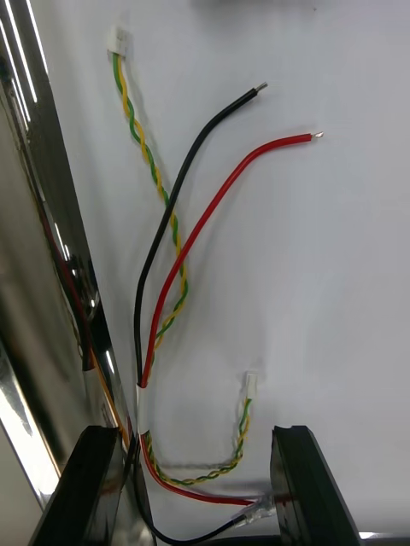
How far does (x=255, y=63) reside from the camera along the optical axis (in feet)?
0.28

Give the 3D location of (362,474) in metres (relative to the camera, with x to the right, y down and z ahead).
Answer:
(0.067, 0.083, 0.136)

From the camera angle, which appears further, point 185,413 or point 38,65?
point 185,413

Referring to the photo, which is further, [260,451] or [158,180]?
[260,451]

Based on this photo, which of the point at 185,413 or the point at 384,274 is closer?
the point at 384,274

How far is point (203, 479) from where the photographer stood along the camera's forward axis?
13.8 centimetres

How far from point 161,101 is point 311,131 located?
41 mm

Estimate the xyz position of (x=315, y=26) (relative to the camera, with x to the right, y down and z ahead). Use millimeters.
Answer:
(29, -60, 81)

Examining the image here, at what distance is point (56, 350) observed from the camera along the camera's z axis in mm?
102

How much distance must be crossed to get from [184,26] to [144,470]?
0.15 meters

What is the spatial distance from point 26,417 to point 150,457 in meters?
0.06

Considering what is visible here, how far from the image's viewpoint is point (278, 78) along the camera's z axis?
8.5 centimetres

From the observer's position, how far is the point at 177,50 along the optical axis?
3.29 inches

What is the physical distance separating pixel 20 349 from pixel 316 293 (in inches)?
3.50

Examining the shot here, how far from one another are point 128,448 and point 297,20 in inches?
5.92

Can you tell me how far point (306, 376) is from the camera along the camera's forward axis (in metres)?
0.12

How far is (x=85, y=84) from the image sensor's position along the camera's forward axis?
8.7 centimetres

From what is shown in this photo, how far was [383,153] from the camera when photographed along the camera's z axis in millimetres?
91

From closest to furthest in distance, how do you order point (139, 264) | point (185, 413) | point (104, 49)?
point (104, 49)
point (139, 264)
point (185, 413)

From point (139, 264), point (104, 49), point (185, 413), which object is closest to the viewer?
point (104, 49)

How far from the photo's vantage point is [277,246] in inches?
4.00

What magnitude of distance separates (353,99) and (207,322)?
76 mm

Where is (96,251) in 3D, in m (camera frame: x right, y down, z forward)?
(-0.031, -0.007, 0.104)
